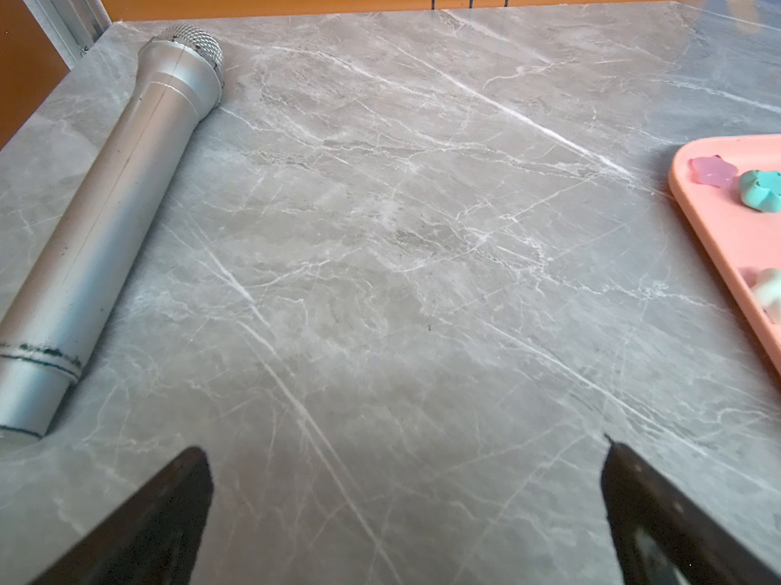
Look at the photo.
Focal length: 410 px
[INFO] the silver microphone at (x=105, y=233) horizontal offset from tool tip (meters): left 0.134
[INFO] the silver microphone at (x=105, y=233) offset above or below gripper aim (wrist camera) (meters): up 0.008
[INFO] end effector approach offset of the silver microphone at (x=105, y=233) (meters): 0.099
